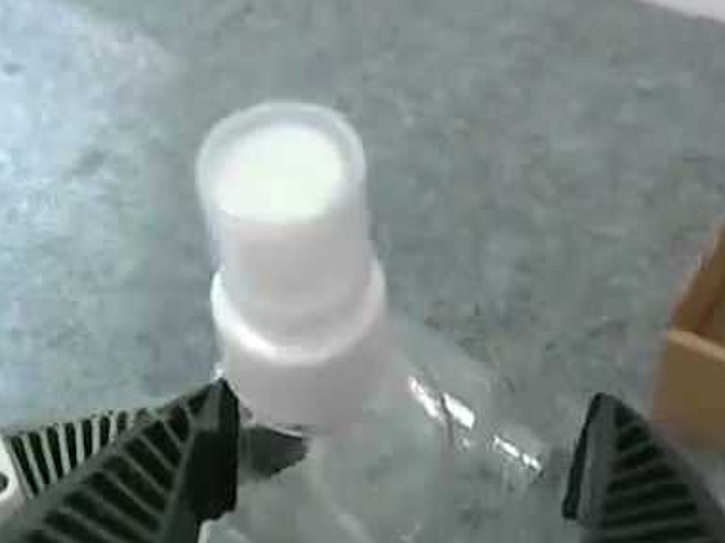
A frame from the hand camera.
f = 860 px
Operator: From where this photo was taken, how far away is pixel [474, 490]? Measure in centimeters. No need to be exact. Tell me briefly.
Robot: 31 cm, roughly.
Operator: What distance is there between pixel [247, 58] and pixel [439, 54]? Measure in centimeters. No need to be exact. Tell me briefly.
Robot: approx 12 cm
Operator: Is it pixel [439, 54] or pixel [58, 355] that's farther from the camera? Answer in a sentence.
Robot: Pixel [439, 54] is farther.
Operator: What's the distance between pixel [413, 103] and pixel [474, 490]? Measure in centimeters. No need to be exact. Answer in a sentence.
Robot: I'd say 24 cm.
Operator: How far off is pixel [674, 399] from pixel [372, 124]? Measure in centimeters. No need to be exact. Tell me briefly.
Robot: Somewhere around 23 cm.
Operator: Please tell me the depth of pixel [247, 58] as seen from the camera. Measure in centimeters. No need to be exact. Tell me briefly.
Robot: Around 53 cm.
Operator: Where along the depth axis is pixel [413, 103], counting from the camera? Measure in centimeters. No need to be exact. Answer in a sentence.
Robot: Pixel [413, 103] sits about 48 cm away.
